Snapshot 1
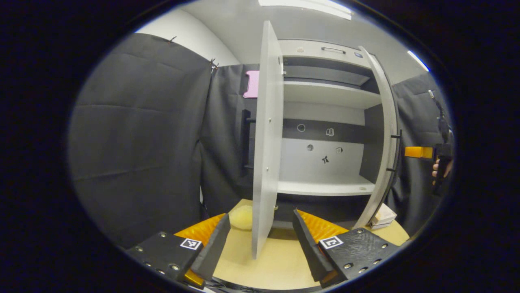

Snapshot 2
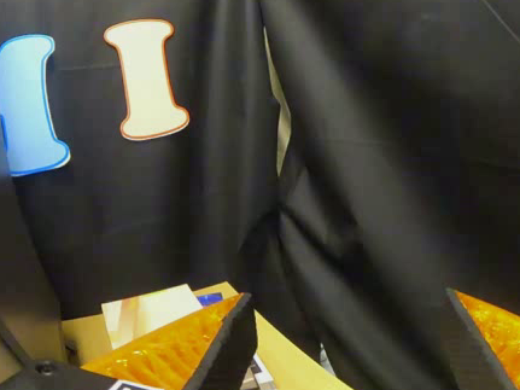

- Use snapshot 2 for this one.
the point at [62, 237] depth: 77.5 centimeters
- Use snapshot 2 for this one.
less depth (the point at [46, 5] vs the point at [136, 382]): The point at [136, 382]
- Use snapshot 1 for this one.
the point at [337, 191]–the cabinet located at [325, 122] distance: 42.5 centimeters
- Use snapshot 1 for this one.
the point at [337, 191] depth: 40.7 centimeters
